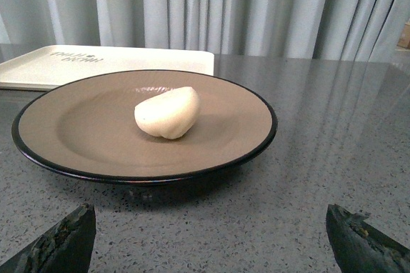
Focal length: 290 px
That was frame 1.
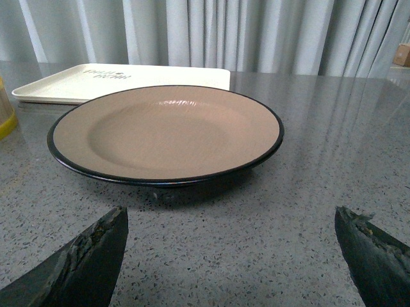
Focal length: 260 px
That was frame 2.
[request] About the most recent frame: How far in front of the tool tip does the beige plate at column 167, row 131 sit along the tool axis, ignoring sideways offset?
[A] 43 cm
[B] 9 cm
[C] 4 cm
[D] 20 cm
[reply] [D]
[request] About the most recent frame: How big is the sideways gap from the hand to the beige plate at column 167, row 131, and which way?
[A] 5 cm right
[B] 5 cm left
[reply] [B]
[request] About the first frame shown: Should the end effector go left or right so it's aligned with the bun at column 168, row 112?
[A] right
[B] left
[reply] [B]
